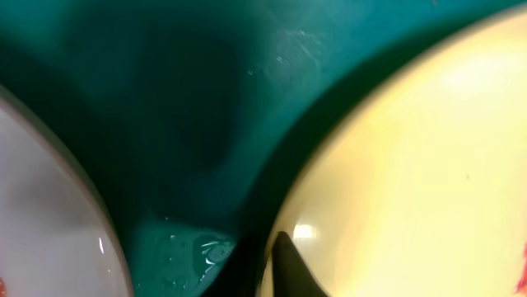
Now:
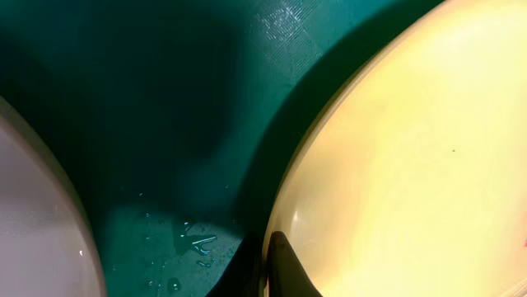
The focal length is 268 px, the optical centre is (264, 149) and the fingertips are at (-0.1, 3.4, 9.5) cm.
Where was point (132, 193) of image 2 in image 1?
[151, 206]
